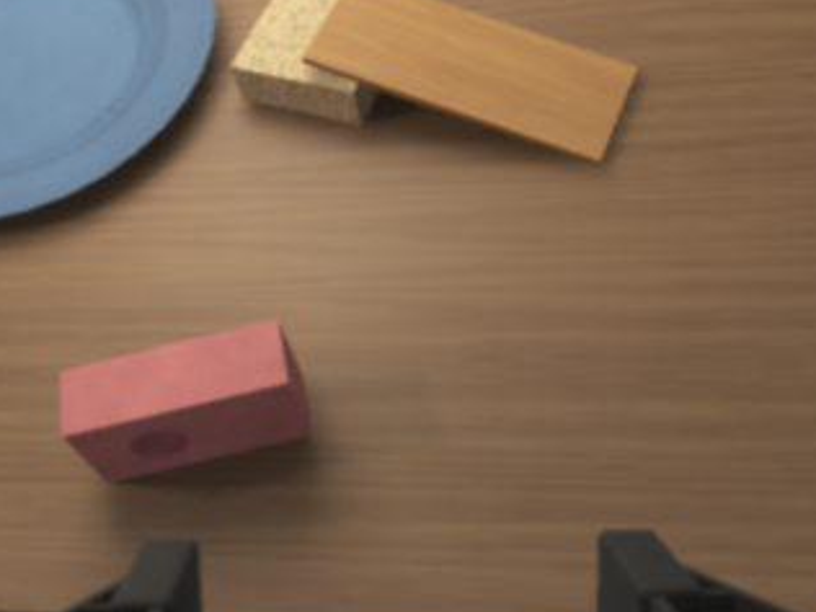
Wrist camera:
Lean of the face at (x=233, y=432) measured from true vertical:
0°
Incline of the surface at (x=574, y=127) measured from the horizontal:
11°
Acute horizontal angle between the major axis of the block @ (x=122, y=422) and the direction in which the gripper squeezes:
9°
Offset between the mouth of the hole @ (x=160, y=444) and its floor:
0.9 cm
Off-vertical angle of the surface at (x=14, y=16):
90°
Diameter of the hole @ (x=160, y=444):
2.5 cm
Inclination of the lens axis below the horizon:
58°
